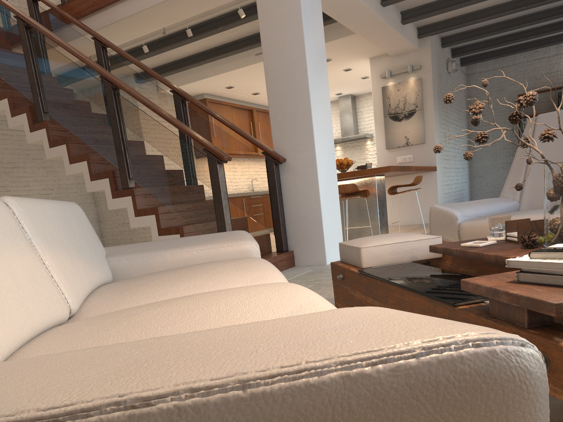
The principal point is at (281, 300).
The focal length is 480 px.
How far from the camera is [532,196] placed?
3002 mm

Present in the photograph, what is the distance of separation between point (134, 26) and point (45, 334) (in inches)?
225

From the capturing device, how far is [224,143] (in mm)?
4819

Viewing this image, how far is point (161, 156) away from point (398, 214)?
17.2 ft

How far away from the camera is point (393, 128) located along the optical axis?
804cm

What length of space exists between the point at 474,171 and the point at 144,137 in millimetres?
8613

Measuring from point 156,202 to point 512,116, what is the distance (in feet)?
11.8

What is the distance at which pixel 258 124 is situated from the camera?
10.6m

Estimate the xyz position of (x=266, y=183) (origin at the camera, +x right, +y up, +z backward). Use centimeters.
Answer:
(-15, 114, -468)

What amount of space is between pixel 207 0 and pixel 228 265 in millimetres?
4679

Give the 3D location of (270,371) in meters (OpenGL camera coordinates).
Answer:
(-0.01, -0.05, -0.36)

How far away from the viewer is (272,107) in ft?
14.9

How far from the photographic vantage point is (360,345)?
1.29 ft

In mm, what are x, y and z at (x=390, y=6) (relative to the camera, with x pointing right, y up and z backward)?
(1441, 3883, -6327)

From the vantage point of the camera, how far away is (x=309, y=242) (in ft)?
15.3

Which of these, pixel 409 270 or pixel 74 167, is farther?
pixel 74 167

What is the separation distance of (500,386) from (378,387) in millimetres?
97

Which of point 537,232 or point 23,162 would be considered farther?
point 23,162

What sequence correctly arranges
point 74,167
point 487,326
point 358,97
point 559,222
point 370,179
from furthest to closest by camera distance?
point 358,97 > point 370,179 > point 74,167 > point 559,222 > point 487,326

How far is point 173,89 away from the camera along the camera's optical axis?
4914 mm

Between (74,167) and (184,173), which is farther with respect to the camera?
(74,167)

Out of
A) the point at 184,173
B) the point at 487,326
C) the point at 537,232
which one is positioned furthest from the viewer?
the point at 184,173

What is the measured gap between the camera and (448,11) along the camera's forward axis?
652 centimetres
